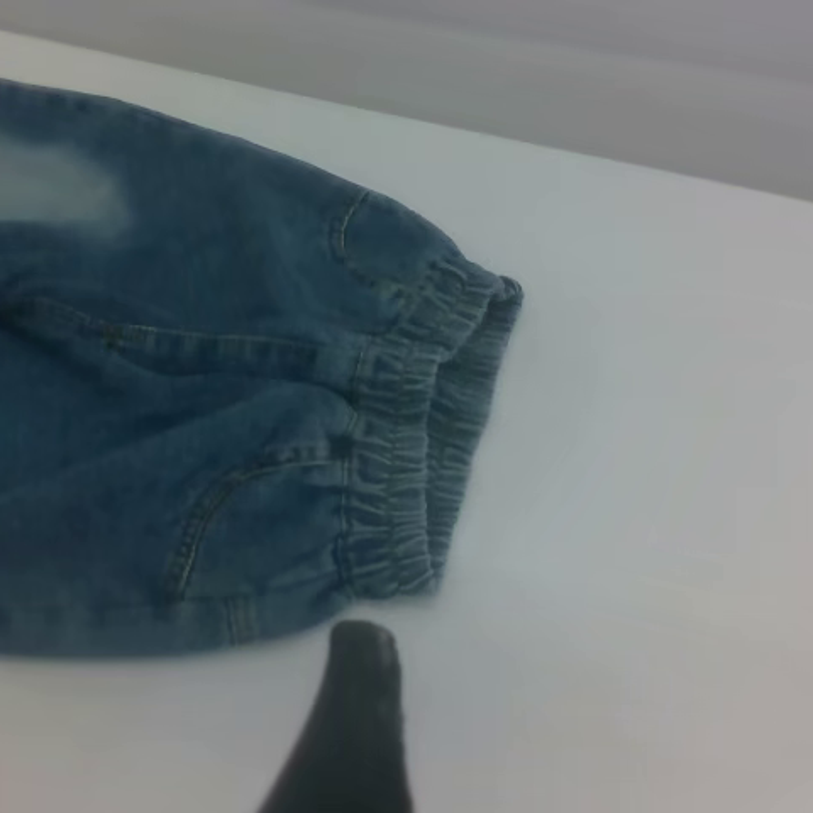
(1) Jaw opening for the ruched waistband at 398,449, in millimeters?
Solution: 64
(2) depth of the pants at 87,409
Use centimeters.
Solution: 53.9
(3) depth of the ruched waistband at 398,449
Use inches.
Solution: 20.1
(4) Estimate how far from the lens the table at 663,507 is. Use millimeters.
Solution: 524
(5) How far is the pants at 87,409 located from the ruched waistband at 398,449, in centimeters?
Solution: 16.4
